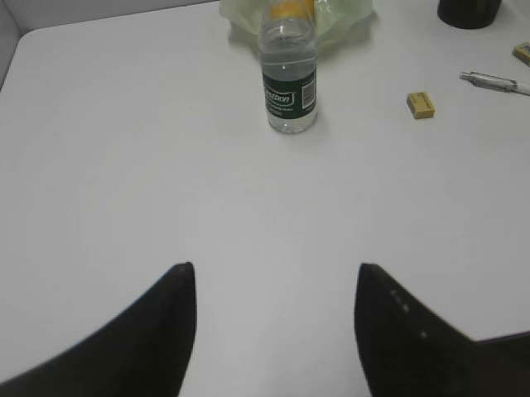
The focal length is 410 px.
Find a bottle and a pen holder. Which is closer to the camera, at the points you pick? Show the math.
Bottle: at (287, 37), depth ≈ 38.2 cm
Pen holder: at (464, 14), depth ≈ 54.9 cm
Compare the depths: 38.2 < 54.9
Answer: bottle
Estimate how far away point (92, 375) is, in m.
0.066
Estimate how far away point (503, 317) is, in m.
0.328
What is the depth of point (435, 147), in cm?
43.8
